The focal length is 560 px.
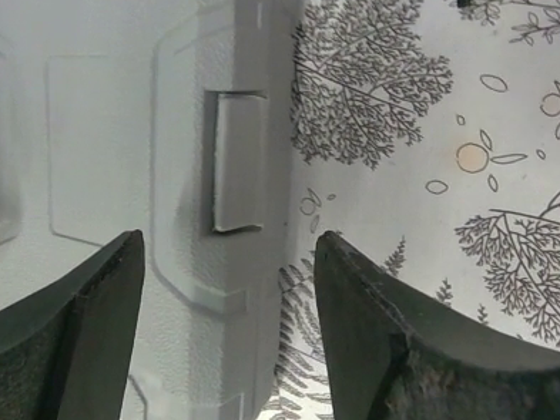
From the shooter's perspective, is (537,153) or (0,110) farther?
(0,110)

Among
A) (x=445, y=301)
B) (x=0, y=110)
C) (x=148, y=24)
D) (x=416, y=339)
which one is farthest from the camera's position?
(x=0, y=110)

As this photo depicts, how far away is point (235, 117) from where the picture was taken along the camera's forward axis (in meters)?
0.16

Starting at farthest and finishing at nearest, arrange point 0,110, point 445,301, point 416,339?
point 0,110 > point 445,301 > point 416,339

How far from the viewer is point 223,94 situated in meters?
0.16

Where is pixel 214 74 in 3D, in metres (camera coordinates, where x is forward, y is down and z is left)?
(0.157, -0.039, 0.019)

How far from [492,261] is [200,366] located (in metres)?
0.09

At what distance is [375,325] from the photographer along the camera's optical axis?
8.9 centimetres

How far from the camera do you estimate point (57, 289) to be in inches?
3.95

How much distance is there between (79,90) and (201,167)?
56 mm

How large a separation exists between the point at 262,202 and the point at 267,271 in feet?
0.08

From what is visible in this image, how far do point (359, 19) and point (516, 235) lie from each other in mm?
82

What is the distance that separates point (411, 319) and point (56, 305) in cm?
5.8

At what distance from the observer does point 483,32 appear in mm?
163

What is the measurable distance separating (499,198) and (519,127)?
21 mm

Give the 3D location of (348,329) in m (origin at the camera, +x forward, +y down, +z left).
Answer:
(0.108, 0.022, -0.013)

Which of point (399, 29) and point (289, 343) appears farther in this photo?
point (289, 343)

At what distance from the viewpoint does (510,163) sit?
166 millimetres

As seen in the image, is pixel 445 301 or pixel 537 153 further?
pixel 445 301

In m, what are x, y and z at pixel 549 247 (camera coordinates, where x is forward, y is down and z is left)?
(0.165, 0.010, -0.076)

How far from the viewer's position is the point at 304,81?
7.56 inches

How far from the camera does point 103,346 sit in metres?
0.10

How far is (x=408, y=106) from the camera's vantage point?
177 millimetres
